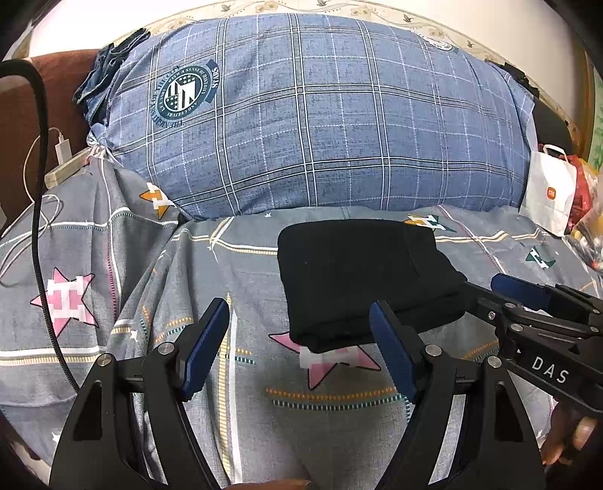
more remote of the black pants and the spot at <141, 223>: The spot at <141, 223>
pixel of the large blue plaid pillow: <320, 121>
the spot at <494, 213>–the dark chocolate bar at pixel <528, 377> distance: No dark chocolate bar in this image
distance camera to the grey star-print bedsheet at pixel <113, 264>: 245 millimeters
